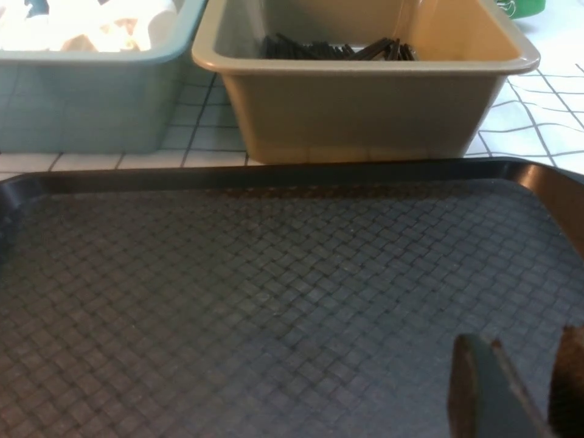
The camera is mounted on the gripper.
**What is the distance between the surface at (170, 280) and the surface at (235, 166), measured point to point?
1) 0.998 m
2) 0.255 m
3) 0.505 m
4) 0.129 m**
4

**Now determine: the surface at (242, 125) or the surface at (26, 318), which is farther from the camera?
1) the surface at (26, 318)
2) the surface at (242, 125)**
2

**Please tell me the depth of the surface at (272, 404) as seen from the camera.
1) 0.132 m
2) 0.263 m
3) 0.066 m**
2

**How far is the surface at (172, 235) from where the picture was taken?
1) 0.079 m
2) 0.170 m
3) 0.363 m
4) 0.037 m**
3

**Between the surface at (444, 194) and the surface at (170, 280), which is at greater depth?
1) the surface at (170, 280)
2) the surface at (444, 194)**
2

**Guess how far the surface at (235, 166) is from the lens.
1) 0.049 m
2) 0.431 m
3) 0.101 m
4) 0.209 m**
2

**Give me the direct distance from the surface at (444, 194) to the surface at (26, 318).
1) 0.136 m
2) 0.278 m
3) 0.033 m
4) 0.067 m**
2

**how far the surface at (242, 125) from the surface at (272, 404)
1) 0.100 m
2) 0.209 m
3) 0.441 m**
2

